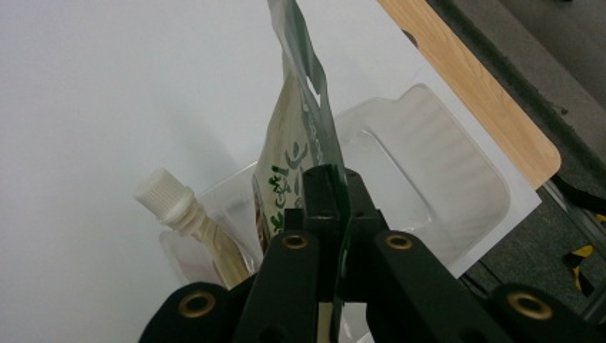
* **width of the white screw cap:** 1.9 cm
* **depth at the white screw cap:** 11.9 cm
